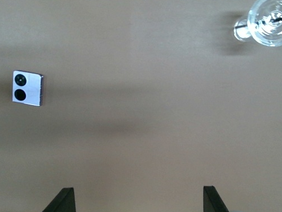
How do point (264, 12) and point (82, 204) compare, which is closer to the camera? point (264, 12)
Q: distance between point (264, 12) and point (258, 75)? ~19.4 cm
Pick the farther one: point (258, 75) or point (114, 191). point (114, 191)
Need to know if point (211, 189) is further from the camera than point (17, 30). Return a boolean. false
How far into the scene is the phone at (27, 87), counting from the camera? ~58.8 cm
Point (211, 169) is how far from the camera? ~60.4 cm
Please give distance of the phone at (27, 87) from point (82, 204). ~37.6 cm
